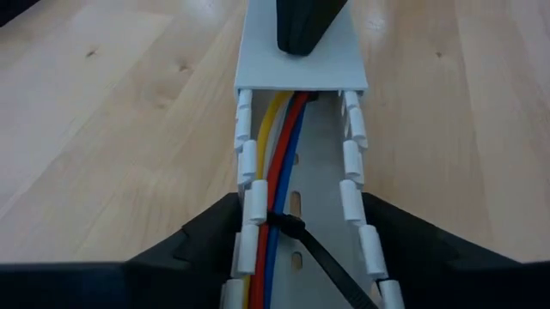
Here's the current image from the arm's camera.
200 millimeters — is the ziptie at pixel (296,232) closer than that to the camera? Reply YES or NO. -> YES
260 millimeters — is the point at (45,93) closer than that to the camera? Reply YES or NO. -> YES
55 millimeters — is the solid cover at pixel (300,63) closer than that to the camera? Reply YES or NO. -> NO
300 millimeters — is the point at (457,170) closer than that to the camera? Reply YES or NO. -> YES
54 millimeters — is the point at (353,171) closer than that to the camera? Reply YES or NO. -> NO
